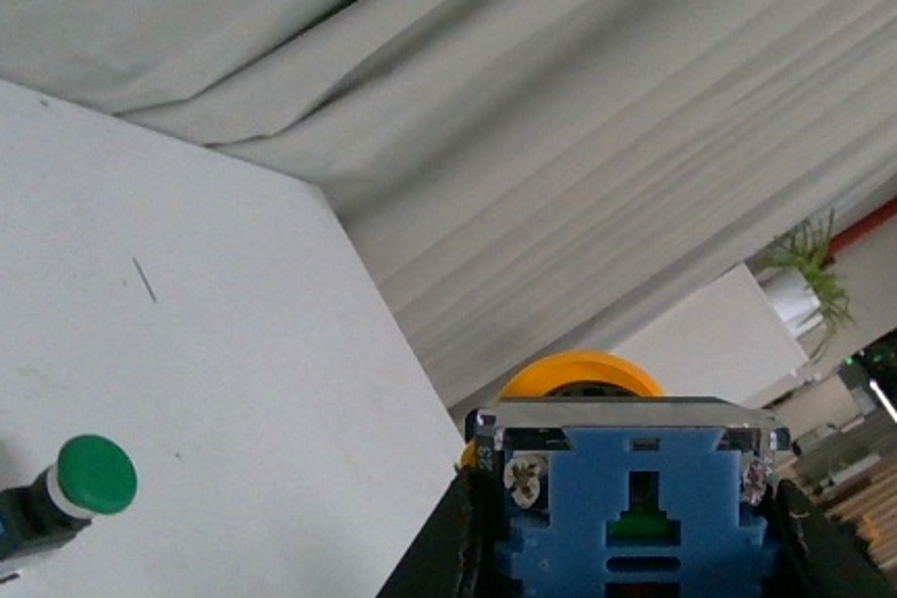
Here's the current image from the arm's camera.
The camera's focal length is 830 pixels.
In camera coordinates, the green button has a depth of 35.1 cm.
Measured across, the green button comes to 3.5 cm.
